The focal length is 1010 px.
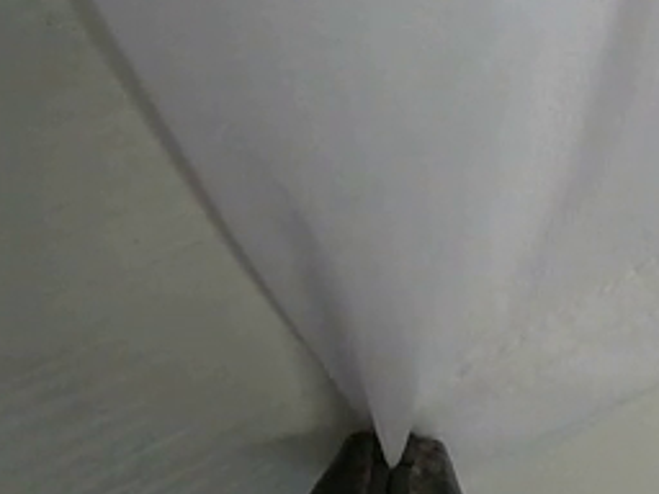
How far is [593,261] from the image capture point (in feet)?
0.47

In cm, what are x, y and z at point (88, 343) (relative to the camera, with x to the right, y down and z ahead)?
(-2.9, 1.2, 12.5)

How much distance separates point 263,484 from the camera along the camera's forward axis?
0.14 meters

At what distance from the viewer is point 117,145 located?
118mm

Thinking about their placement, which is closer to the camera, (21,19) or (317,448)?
(21,19)

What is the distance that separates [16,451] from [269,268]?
0.126 ft

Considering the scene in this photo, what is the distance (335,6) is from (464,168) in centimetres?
2.7

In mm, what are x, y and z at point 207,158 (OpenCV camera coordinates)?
(-14, -10, 121)

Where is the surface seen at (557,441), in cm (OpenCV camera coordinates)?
(3.7, 3.2, 16.0)

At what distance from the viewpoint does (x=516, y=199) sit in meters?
0.14

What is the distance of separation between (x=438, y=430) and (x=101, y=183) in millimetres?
60

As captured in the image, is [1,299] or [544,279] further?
[544,279]

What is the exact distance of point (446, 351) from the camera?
141 millimetres

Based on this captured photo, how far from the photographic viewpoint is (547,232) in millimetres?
140

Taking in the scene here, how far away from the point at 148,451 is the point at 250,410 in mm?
14

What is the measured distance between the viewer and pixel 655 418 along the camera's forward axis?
167 mm

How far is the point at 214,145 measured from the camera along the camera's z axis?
0.398 ft

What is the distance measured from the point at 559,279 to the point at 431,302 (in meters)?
0.02

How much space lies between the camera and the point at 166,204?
122 millimetres

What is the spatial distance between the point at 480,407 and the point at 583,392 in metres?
0.02

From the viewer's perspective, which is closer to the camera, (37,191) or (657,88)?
(37,191)
